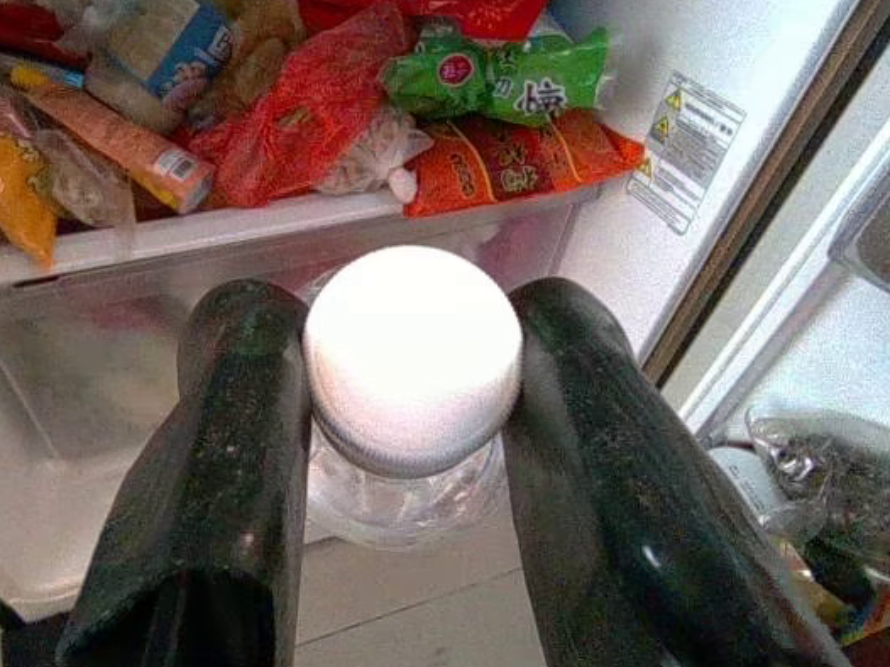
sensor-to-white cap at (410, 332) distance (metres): 0.08
